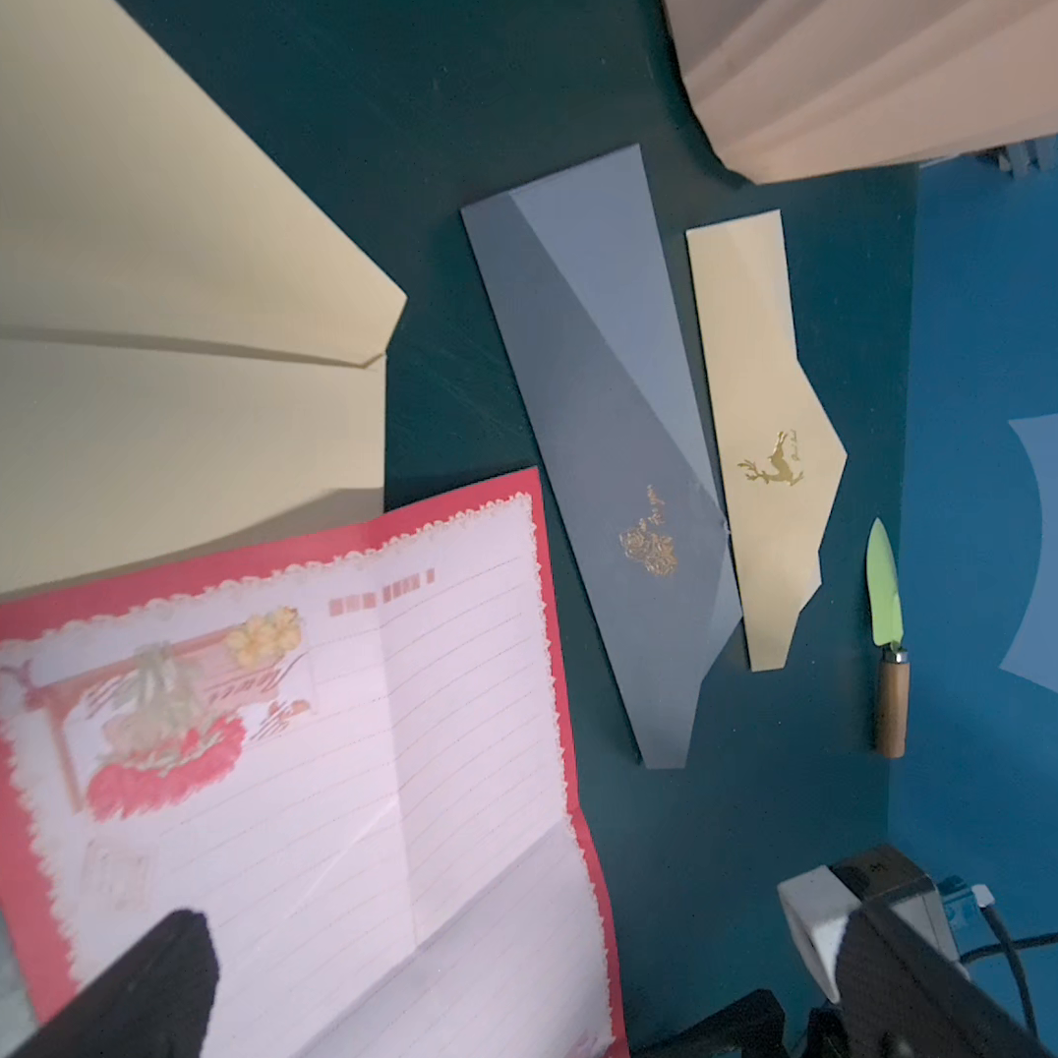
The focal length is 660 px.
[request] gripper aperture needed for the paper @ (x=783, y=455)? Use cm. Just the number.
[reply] 5.4
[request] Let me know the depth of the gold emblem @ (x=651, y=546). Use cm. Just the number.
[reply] 22.8
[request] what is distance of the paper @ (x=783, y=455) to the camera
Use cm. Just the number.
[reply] 31.7
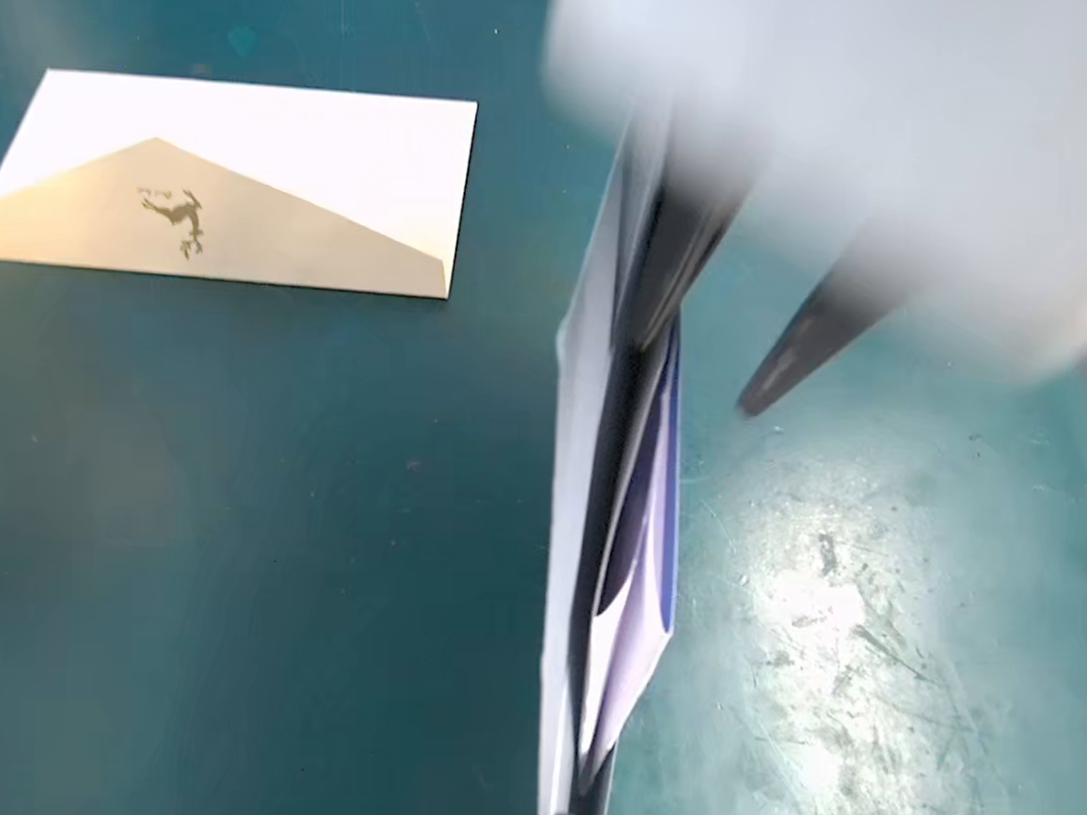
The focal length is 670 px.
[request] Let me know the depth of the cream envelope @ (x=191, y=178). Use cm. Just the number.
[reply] 28.9
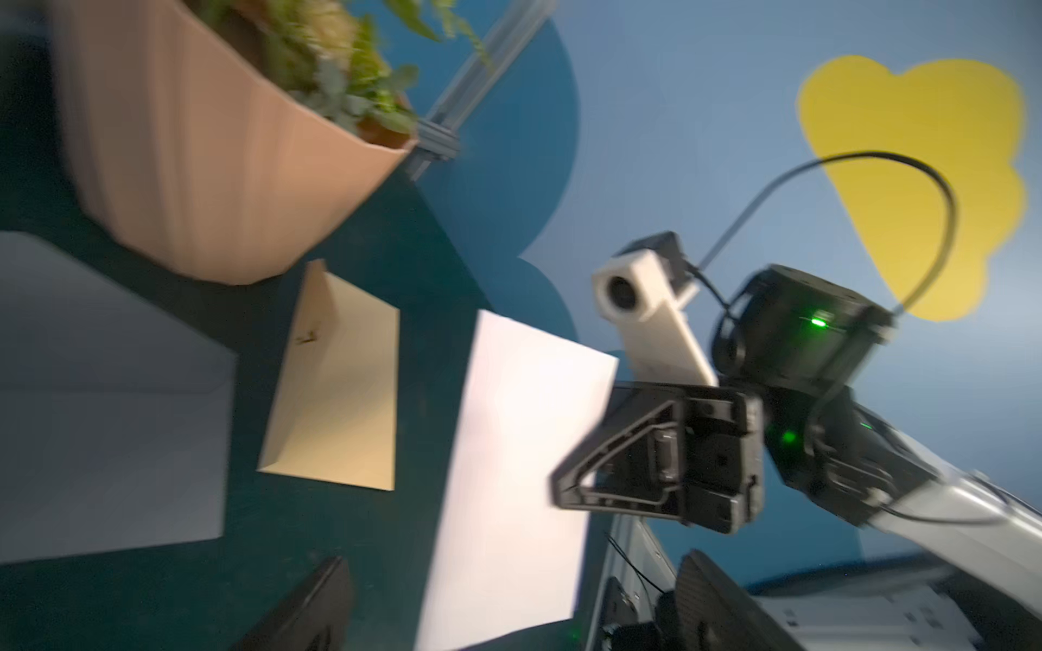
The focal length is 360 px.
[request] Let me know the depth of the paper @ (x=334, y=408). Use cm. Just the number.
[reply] 30.9
